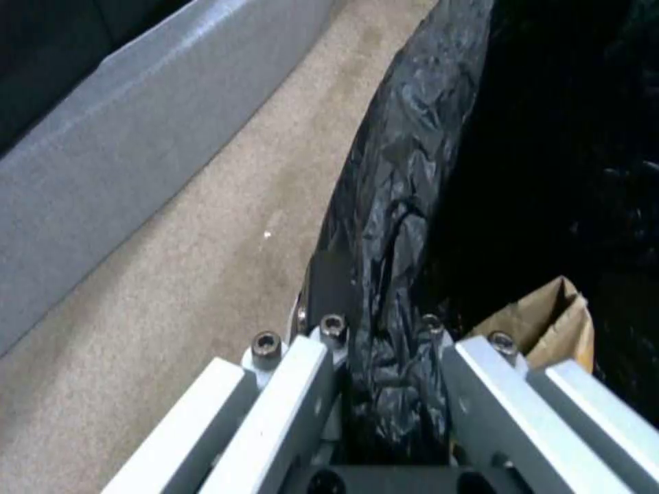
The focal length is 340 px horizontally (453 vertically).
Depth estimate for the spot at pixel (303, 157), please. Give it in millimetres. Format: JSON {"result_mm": 599}
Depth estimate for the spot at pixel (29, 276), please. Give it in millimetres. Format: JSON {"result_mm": 410}
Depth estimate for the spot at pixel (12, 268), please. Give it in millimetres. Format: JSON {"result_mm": 389}
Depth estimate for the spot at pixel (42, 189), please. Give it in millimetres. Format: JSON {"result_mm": 377}
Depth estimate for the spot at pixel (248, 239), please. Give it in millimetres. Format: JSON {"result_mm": 523}
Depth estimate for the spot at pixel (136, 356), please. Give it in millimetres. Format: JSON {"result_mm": 441}
